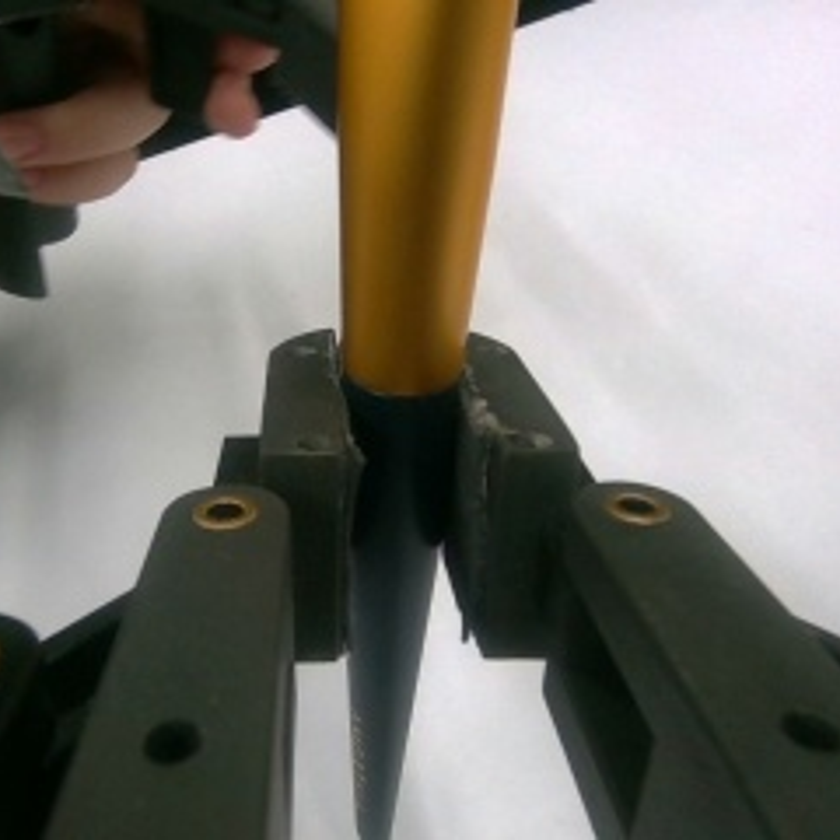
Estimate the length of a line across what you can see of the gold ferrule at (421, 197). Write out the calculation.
Real span ≈ 1.5 cm
Edge pixels: (341, 197), (488, 197)
Apparent span = 488 - 341 = 147 px
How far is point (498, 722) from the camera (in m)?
0.172
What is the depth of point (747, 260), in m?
0.261
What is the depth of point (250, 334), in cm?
30.2
